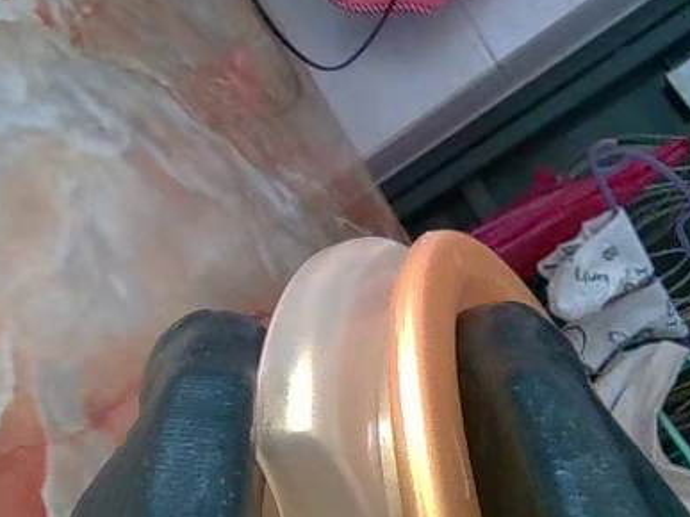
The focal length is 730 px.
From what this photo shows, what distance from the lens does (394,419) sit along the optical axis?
0.071 metres

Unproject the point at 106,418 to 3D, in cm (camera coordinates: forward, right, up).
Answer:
(20.2, -7.0, -4.7)

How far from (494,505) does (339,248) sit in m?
0.046

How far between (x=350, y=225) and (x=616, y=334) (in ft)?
1.092

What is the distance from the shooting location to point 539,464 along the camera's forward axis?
0.215 ft

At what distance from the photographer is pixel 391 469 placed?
6.9cm

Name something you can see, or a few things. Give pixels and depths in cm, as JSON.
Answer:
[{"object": "orange lid", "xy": [437, 464], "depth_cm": 6.8}]

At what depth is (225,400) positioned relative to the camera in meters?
0.071

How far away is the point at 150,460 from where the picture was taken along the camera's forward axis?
2.46 inches

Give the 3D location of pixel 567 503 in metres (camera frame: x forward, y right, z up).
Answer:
(0.061, 0.019, -0.021)

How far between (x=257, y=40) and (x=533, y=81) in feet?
1.252

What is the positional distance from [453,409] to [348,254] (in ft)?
0.108

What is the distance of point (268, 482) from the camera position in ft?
0.227

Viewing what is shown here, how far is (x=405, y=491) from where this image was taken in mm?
67

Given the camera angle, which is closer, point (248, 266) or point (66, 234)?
point (66, 234)

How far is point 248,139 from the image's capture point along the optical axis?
0.453 metres

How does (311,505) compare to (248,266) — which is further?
(248,266)

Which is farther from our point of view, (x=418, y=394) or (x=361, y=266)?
(x=361, y=266)
